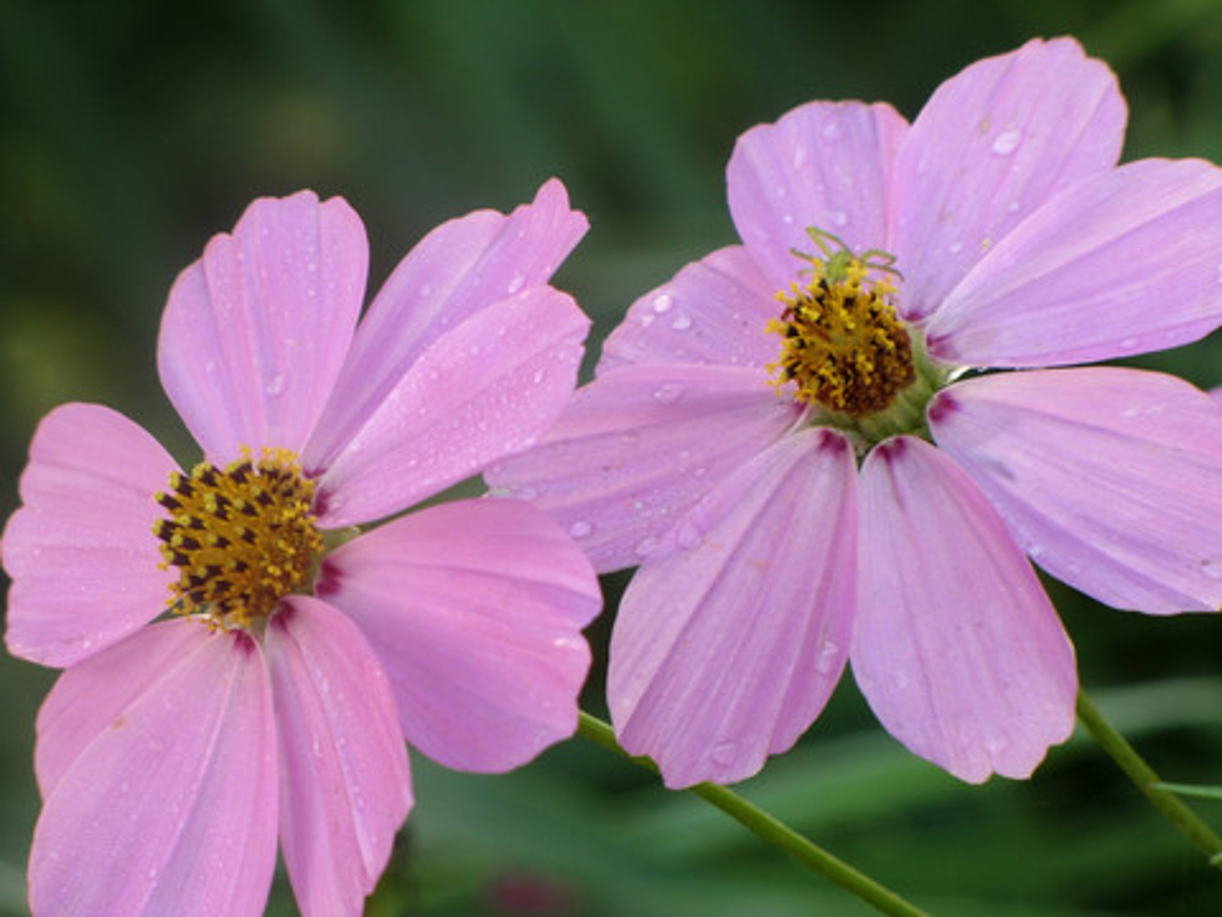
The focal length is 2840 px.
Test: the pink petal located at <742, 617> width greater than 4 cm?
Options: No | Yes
No
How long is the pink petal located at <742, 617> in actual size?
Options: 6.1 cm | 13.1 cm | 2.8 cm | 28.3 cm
2.8 cm
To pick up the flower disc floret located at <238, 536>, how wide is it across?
1.4 cm
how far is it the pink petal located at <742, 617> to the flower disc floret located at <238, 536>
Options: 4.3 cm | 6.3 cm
4.3 cm
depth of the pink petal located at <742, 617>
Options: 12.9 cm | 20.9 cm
20.9 cm
